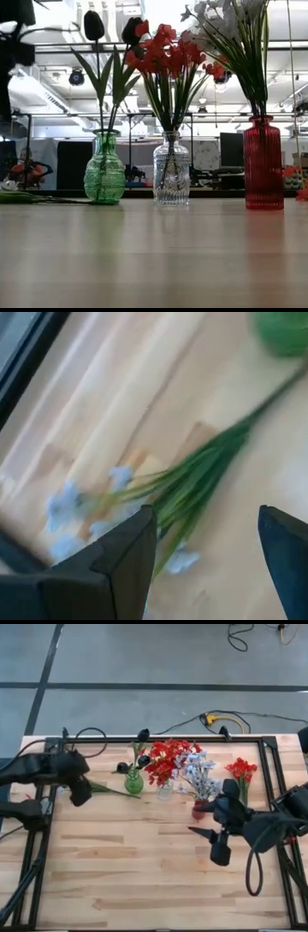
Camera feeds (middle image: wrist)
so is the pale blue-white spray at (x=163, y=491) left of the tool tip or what yes
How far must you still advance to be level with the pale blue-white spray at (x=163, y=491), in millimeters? About 144 mm.
